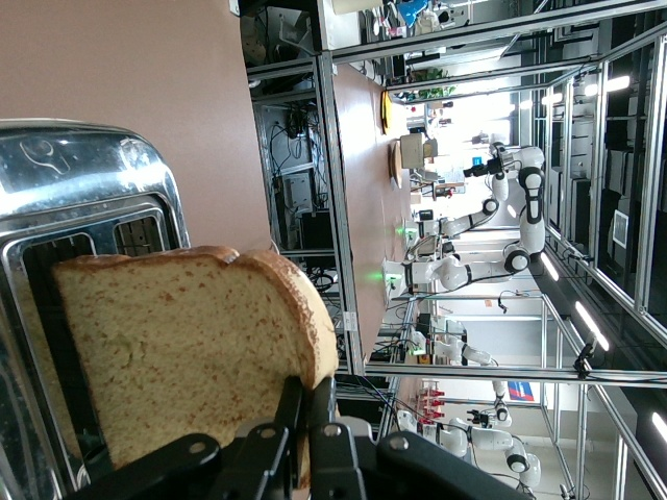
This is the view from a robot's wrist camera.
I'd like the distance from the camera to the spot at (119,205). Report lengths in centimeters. 22.5 centimeters
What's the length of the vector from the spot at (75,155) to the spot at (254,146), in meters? 0.580 meters
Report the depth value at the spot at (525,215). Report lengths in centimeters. 197.0 centimeters
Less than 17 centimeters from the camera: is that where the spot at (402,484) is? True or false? True
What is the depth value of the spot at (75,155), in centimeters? 20.0 centimeters
